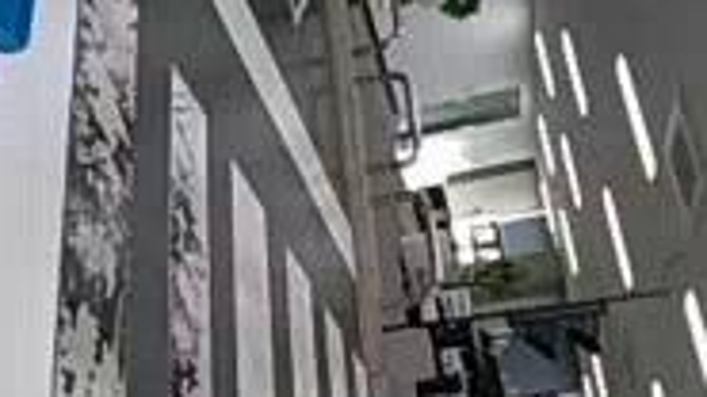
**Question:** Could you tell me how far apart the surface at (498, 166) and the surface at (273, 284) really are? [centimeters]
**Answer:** 588.3 cm

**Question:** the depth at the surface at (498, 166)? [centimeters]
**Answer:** 982.3 cm

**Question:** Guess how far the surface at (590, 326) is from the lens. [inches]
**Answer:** 276.6 in

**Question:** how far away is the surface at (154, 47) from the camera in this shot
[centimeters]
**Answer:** 336.2 cm

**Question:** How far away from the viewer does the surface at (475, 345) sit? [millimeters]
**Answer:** 9990 mm

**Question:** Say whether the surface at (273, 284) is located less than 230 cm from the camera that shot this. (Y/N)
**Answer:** N

